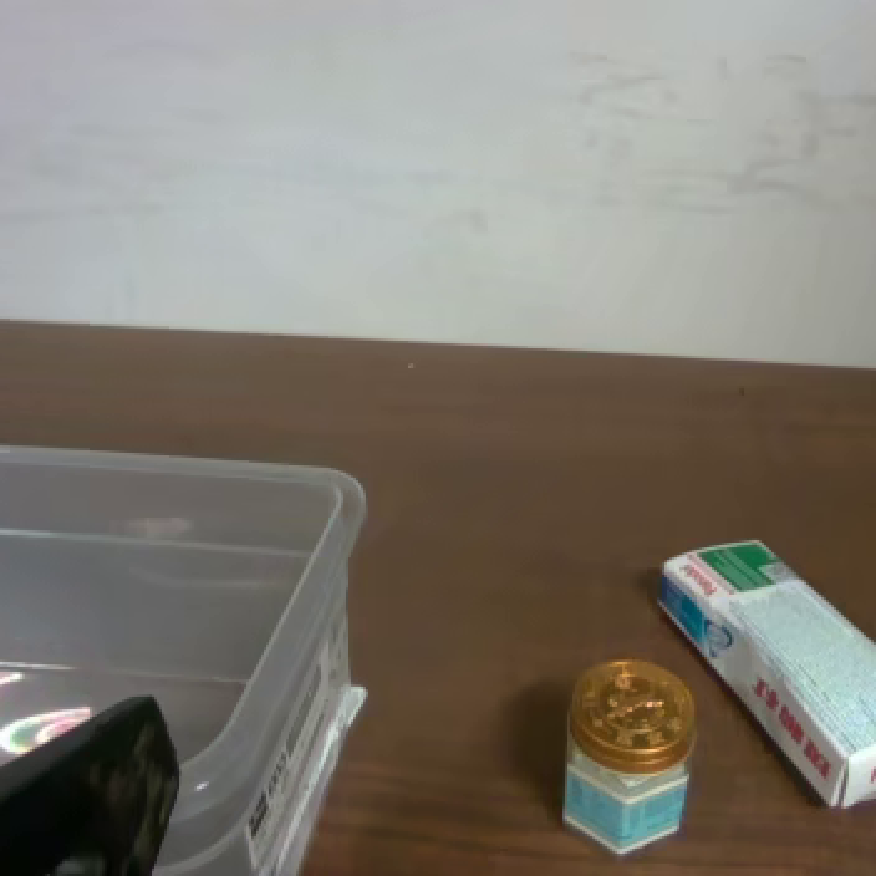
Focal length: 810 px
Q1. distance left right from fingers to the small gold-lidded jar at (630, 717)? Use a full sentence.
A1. The horizontal offset in the image from the tool tip to the small gold-lidded jar at (630, 717) is 21 mm to the right.

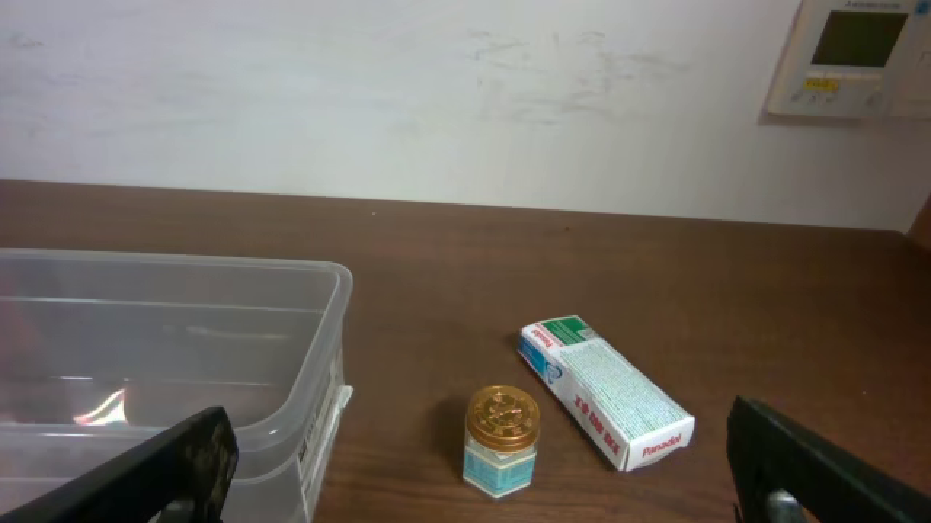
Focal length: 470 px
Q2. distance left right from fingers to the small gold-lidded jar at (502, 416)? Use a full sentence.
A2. The horizontal offset in the image from the tool tip to the small gold-lidded jar at (502, 416) is 21 mm to the right.

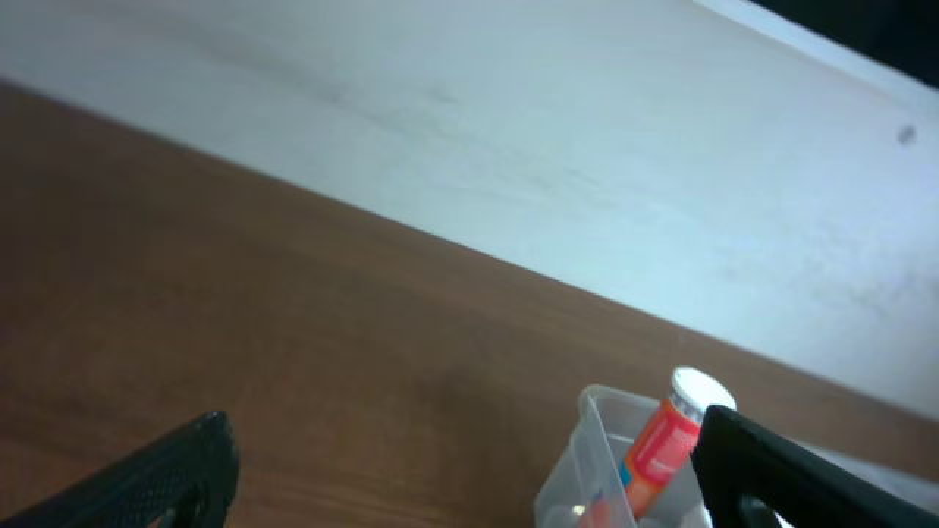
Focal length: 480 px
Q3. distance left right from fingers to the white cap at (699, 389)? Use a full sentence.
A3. The horizontal offset in the image from the tool tip to the white cap at (699, 389) is 123 mm to the right.

